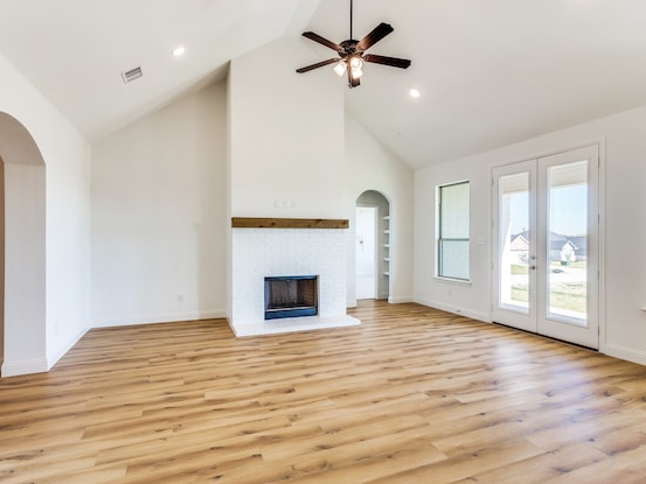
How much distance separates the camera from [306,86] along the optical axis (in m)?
5.46

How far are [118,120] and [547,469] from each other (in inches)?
220

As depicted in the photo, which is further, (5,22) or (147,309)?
(147,309)

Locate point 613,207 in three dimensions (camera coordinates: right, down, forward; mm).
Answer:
(3168, -381, 3853)

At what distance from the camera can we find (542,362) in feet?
12.2

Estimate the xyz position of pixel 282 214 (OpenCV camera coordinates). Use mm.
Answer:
(-607, -418, 5364)

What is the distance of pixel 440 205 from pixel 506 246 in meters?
1.67

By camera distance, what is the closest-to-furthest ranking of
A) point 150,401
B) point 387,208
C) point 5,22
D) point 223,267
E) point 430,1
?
point 5,22
point 150,401
point 430,1
point 223,267
point 387,208

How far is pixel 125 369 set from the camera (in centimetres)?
358

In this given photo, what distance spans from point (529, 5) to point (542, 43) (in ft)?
1.49

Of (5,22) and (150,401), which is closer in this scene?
(5,22)

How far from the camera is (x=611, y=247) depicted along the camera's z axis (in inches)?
153

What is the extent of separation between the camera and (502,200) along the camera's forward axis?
5313 mm

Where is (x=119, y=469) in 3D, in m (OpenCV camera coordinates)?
(-1.13, 1.27, 2.02)

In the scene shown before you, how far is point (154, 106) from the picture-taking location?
506cm

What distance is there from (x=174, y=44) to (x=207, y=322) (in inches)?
147

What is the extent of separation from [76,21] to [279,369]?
325 cm

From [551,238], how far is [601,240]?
0.60m

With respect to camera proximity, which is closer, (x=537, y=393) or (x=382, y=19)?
(x=537, y=393)

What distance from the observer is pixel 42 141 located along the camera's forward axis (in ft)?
10.9

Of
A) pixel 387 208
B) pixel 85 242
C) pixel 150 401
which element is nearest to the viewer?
pixel 150 401

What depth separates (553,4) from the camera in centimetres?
310

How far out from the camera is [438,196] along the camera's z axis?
21.9ft
